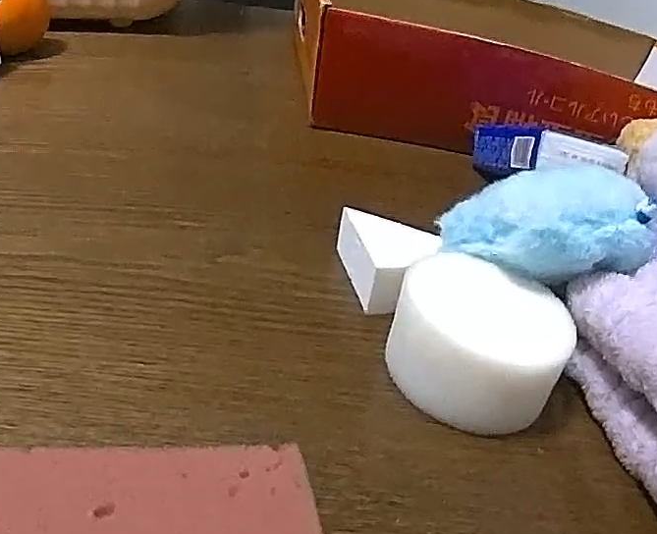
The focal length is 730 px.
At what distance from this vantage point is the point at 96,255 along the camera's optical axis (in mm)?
267

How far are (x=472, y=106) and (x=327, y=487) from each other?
269 mm

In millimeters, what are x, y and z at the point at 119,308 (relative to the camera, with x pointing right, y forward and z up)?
(-71, 242, -13)

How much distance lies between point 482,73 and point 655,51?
12.56 inches

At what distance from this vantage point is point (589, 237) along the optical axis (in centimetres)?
24.0

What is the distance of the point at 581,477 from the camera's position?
0.220m

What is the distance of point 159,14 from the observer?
52.4cm

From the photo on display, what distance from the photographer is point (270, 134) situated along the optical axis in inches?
15.31

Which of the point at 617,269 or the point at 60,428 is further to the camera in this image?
the point at 617,269

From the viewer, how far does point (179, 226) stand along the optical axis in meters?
0.295

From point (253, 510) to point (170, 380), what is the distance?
88mm

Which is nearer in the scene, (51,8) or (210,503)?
(210,503)

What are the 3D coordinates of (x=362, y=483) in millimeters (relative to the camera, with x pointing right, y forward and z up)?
(11, 199, -59)

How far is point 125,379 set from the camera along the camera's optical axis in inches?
8.45

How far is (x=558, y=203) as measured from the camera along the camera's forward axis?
24.0 cm

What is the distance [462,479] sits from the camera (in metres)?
0.208

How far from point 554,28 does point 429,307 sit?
47.2 cm

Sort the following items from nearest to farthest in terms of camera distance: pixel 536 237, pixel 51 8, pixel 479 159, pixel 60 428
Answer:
pixel 60 428
pixel 536 237
pixel 479 159
pixel 51 8

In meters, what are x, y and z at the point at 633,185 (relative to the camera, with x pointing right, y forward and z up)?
(0.114, 0.255, 0.034)

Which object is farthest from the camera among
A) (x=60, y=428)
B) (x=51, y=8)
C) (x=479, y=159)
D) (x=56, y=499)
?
(x=51, y=8)

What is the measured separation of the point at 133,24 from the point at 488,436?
44.7 centimetres

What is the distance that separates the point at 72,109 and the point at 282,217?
6.02 inches

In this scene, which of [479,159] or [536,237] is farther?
[479,159]
